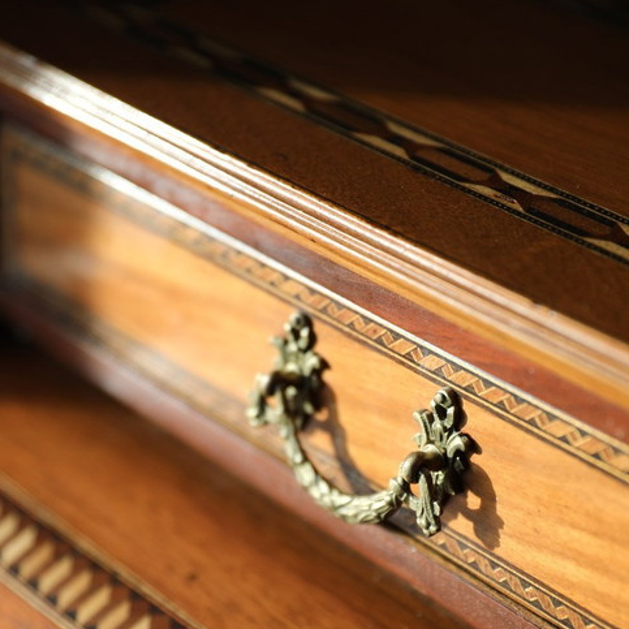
### Find the distance between the curved brass handle loop at [417, 469] and the camera.
0.574 metres

### Find the distance between point [251, 48] and the camera.
0.654 metres

### Find the distance between point [559, 117] and the camera.
0.623 metres

